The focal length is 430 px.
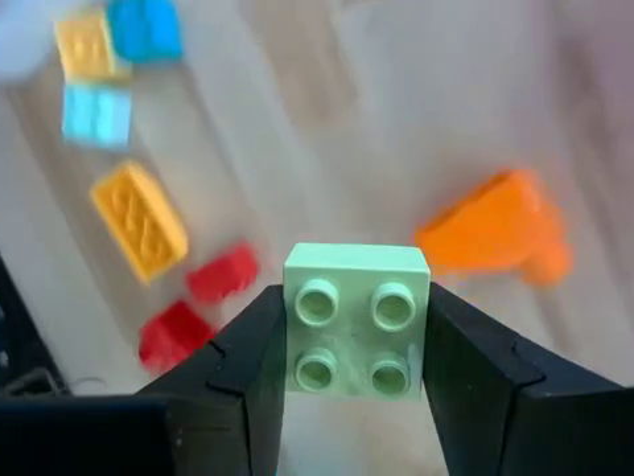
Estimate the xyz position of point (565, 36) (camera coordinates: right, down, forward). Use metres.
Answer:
(0.125, -0.101, 0.213)

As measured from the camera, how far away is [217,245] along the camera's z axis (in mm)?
269

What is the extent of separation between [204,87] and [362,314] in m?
0.206

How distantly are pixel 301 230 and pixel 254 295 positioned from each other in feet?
0.171

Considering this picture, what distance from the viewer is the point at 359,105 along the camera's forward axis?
0.782ft

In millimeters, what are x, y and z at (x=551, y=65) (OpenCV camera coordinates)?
(119, -88, 217)

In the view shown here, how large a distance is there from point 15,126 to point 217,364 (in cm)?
29.9

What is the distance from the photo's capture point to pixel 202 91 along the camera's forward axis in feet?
0.834

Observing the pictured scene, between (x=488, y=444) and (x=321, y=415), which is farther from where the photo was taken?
(x=321, y=415)

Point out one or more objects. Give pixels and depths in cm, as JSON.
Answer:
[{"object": "pale green four-stud brick", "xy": [357, 336], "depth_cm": 9.6}, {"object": "orange brick", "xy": [493, 232], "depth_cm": 20.6}]

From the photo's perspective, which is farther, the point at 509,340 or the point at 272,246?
the point at 272,246

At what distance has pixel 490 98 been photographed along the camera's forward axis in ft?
0.737

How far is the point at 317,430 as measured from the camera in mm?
279

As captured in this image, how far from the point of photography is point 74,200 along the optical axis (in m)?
0.284

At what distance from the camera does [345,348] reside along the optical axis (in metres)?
0.097

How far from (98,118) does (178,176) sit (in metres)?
0.055

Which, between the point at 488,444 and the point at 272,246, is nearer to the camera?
the point at 488,444

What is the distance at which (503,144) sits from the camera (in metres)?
0.228
